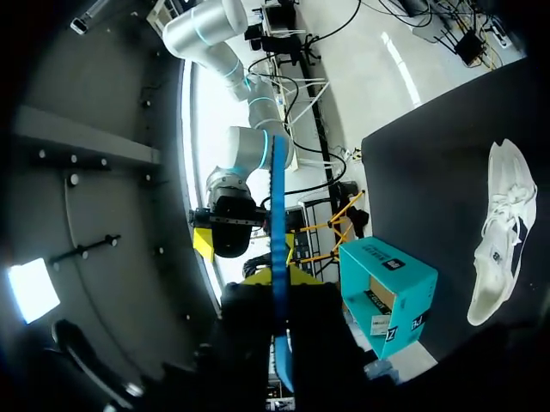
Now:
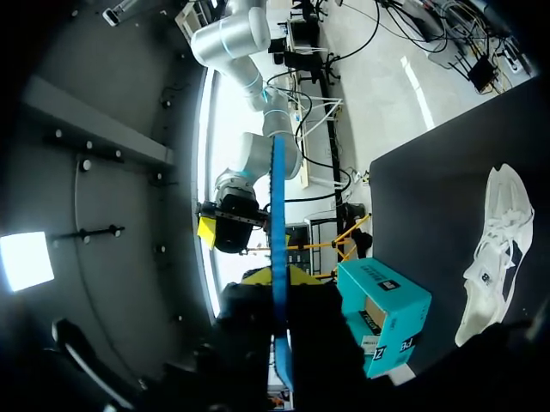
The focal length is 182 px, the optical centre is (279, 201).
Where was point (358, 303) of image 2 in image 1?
[363, 283]
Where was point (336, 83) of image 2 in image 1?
[317, 63]
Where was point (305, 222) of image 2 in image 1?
[299, 205]
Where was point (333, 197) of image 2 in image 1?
[324, 177]
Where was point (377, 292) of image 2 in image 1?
[382, 272]
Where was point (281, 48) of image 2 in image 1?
[258, 34]
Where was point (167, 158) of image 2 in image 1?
[153, 158]
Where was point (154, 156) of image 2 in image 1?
[140, 159]
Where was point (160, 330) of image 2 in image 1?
[170, 333]
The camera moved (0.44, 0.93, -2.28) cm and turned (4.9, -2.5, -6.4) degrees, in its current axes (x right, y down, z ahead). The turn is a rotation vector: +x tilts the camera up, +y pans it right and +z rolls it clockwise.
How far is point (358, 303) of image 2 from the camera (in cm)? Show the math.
Same point in image 1: (363, 283)
Lens distortion: too large to triangulate
Depth ≈ 68.3 cm
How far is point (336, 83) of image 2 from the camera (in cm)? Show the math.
Same point in image 1: (317, 63)
Lens distortion: too large to triangulate
Depth ≈ 256.0 cm
